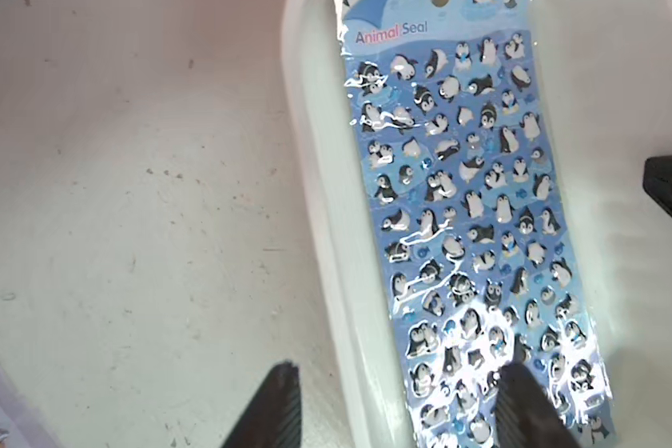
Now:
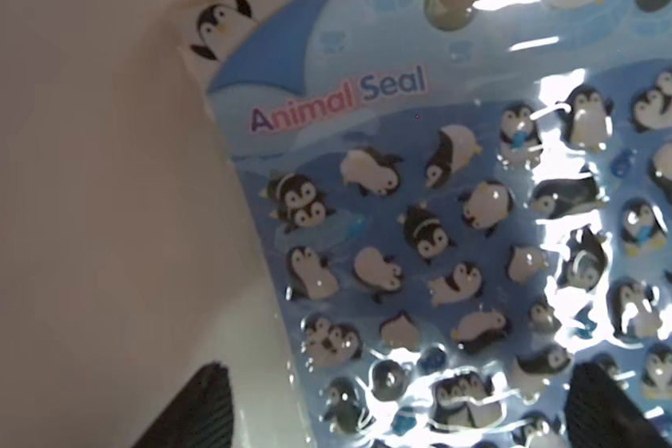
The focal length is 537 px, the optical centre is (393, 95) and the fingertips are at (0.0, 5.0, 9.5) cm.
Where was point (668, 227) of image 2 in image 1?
[519, 101]
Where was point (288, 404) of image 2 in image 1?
[357, 193]
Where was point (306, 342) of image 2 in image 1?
[369, 153]
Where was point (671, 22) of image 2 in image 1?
[516, 13]
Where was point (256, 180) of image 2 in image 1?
[354, 65]
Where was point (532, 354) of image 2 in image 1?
[469, 160]
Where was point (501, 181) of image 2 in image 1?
[455, 75]
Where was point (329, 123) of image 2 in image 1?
[388, 42]
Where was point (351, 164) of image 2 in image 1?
[396, 62]
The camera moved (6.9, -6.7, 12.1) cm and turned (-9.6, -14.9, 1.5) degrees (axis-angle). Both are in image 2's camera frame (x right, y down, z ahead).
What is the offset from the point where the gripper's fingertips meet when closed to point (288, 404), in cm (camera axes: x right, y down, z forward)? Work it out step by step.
In image 1: (357, 193)
Lens distortion: small
Without the rotation = (357, 193) rotated by (9.6, 14.9, -1.5) degrees = (499, 101)
Parallax in y = 101 - 404 = -303 px
Pixels from centre = 101 - 95 = 6 px
Depth = (focal length * move down - pixels from centre * move ahead) / parallax = (537 * (-6.7) - 6 * 12.1) / (-303) = (-3597.9 - 72.6) / (-303) = -3670.5 / (-303) = 12.1 cm
Right of the camera ≈ -2.4 cm
Down from the camera ≈ 6.5 cm
Offset = (right, down, depth) - fingertips = (-2.4, 6.5, 12.1) - (0.0, 5.0, 9.5) = (-2.4, 1.5, 2.6) cm
Is that point where the fingertips would close? no
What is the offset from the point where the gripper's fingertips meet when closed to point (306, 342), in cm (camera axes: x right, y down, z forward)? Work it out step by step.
In image 1: (369, 153)
Lens distortion: small
Without the rotation = (369, 153) rotated by (9.6, 14.9, -1.5) degrees = (511, 61)
Parallax in y = 61 - 342 = -281 px
Pixels from centre = 61 - 95 = -34 px
Depth = (focal length * move down - pixels from centre * move ahead) / parallax = (537 * (-6.7) - (-34) * 12.1) / (-281) = (-3597.9 - (-411.4)) / (-281) = -3186.5 / (-281) = 11.3 cm
Right of the camera ≈ -1.9 cm
Down from the camera ≈ 4.9 cm
Offset = (right, down, depth) - fingertips = (-1.9, 4.9, 11.3) - (0.0, 5.0, 9.5) = (-1.9, -0.1, 1.8) cm
Is that point where the fingertips would close? no
